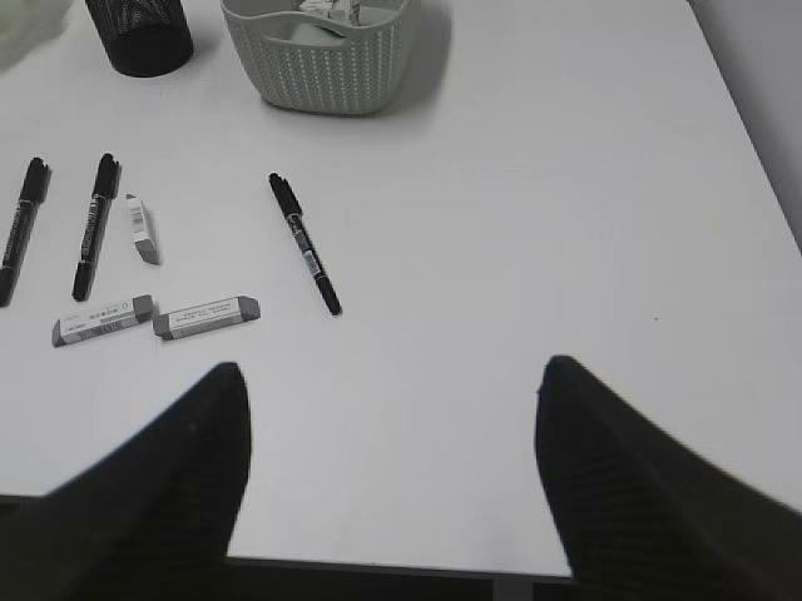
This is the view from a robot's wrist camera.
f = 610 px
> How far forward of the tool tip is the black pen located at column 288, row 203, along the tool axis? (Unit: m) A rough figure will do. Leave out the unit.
0.34
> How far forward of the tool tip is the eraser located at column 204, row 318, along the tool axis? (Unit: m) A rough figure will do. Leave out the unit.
0.25
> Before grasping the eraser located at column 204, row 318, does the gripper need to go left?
Yes.
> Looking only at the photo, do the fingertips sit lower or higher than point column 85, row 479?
Higher.
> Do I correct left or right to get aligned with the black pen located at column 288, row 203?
left
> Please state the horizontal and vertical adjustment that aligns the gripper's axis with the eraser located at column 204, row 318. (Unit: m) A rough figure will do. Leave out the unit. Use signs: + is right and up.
-0.12, -0.11
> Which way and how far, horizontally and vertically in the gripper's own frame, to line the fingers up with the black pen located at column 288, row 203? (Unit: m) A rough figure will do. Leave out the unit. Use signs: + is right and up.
-0.07, -0.07
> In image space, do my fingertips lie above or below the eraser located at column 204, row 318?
Below.
